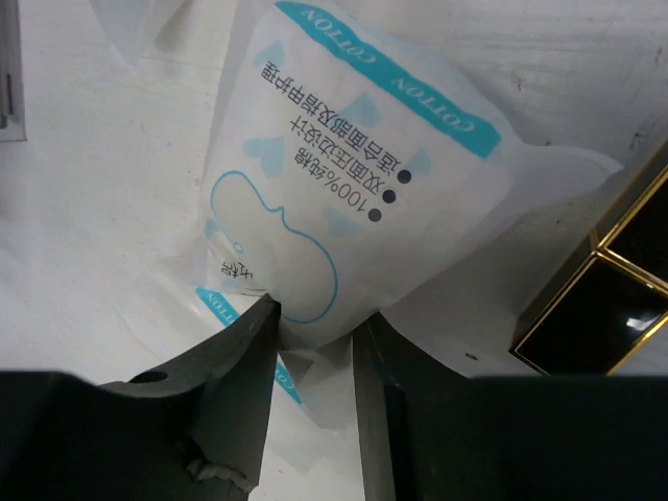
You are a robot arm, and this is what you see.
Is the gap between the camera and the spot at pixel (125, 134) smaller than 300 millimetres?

Yes.

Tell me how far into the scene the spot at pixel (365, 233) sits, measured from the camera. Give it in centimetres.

Looks like 10.2 centimetres.

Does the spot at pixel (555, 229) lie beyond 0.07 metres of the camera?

Yes.

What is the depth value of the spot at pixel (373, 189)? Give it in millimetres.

98 millimetres, roughly.

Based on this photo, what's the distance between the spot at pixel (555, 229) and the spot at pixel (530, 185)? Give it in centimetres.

Best guess: 3.2 centimetres.

